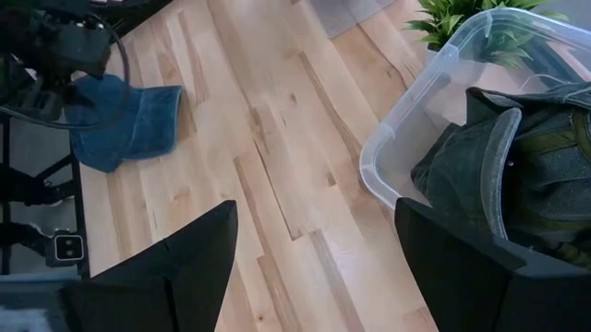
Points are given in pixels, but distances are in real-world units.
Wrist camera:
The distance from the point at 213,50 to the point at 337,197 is 36.5 cm.
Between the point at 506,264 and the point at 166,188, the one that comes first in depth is the point at 506,264.
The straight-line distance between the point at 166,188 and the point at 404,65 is 42.2 cm.
